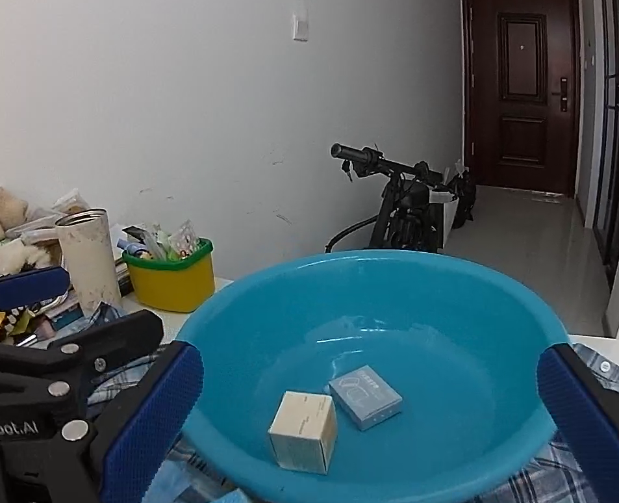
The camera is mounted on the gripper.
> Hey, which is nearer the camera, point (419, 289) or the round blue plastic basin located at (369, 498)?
The round blue plastic basin located at (369, 498)
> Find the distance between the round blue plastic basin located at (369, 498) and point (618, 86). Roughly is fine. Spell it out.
Two thousand eight hundred sixty-seven millimetres
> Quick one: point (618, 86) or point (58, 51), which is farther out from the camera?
Point (618, 86)
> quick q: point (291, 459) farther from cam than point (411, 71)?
No
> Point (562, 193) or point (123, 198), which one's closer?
Point (123, 198)
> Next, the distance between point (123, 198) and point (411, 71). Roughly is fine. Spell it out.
Two thousand thirty millimetres
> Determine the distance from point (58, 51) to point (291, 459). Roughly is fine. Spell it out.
Eight hundred eighteen millimetres
